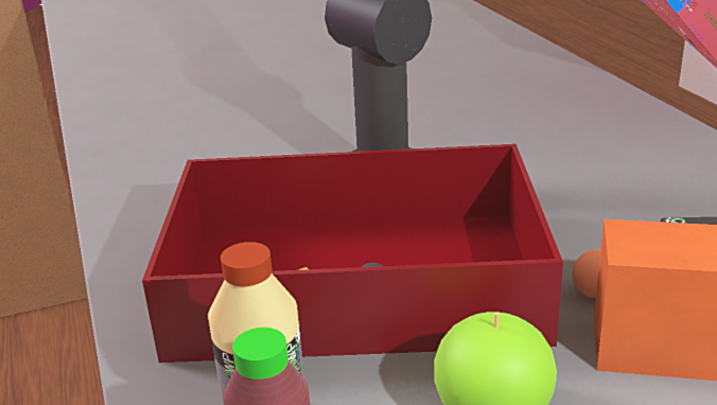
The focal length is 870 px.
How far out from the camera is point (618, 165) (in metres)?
0.908

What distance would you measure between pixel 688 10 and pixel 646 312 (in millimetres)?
420

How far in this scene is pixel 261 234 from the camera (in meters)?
0.813

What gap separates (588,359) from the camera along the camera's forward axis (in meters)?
0.636

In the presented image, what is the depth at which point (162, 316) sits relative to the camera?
636 millimetres

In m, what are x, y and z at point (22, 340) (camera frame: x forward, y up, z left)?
(2.037, -0.327, 0.792)

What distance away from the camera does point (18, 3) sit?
1.822 m

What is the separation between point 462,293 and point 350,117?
0.469 m

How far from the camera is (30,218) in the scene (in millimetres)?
2035

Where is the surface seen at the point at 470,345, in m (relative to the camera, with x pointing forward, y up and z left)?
(0.548, -0.090, -0.071)

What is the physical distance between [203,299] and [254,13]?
3.061 feet

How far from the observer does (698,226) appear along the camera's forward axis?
0.621m

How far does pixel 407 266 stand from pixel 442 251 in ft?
0.512

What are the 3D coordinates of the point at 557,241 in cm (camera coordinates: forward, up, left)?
(78.3, -3.5, -17.8)

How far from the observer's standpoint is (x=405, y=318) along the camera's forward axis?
0.638m

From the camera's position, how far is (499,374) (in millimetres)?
535
